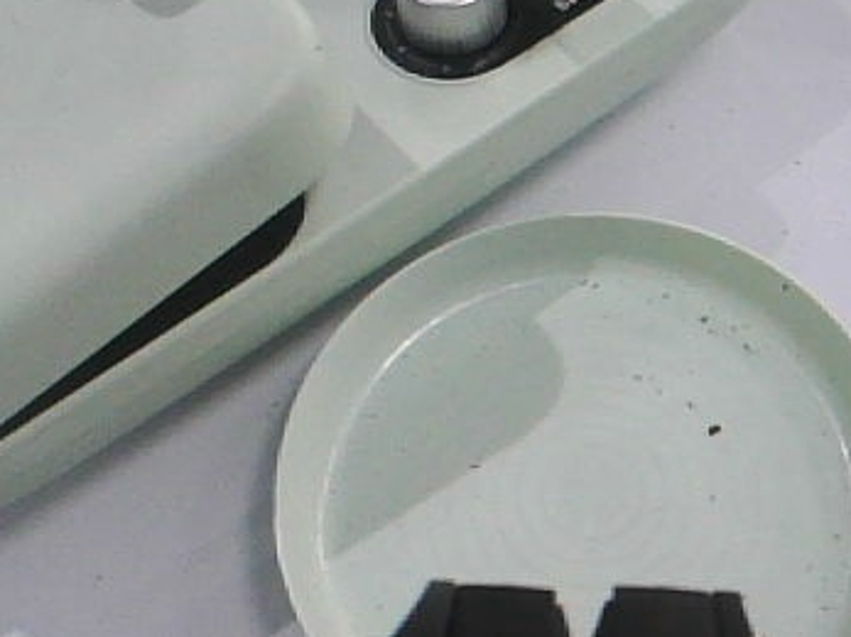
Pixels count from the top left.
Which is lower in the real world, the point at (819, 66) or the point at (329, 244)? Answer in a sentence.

The point at (819, 66) is lower.

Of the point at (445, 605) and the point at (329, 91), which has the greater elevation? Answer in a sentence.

The point at (445, 605) is higher.

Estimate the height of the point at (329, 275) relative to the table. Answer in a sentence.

It's 4.2 cm up.

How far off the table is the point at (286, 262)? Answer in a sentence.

Its height is 5.8 cm.

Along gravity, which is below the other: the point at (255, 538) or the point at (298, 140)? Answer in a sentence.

The point at (255, 538) is lower.

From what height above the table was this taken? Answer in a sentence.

The camera is at 34.1 cm.

